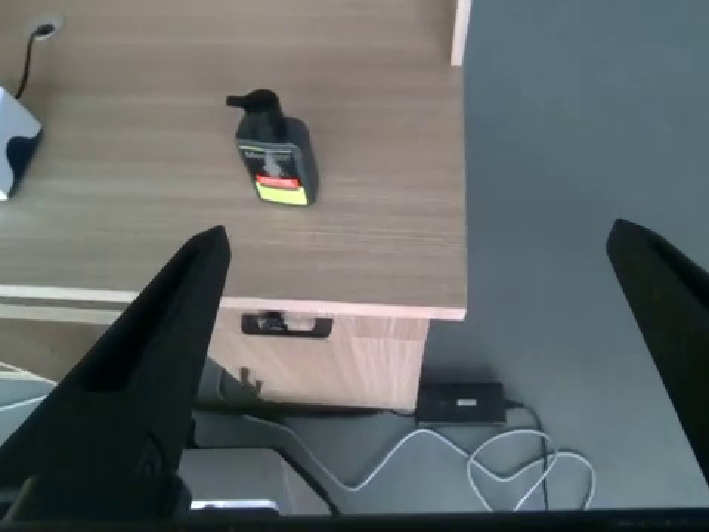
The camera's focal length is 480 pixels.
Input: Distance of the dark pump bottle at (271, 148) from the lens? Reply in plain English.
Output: 44.3 centimeters.
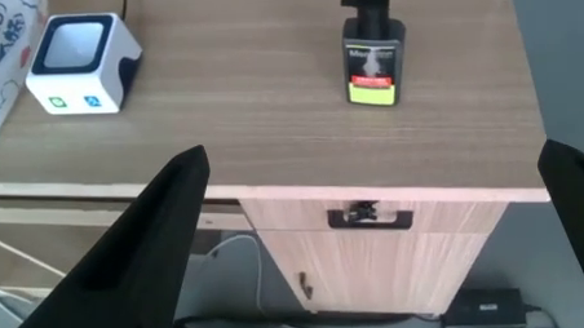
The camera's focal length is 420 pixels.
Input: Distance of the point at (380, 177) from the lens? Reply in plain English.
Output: 44.8 centimeters.
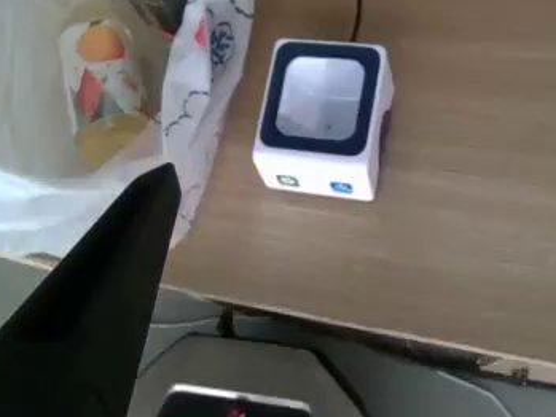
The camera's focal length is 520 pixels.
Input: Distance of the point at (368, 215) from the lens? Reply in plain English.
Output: 42.2 centimeters.
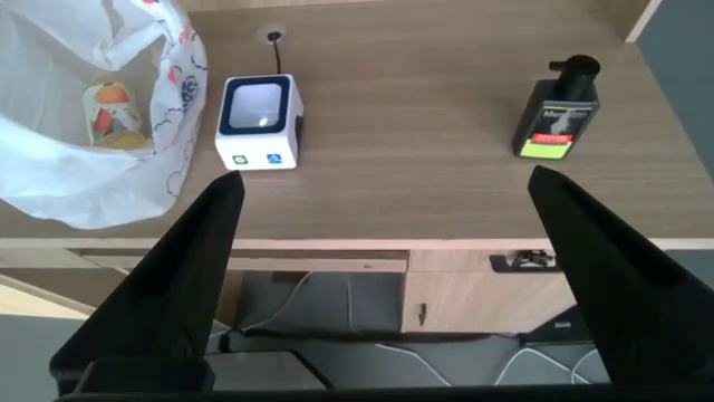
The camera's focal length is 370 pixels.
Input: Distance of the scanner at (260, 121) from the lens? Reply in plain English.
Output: 45.3 centimeters.
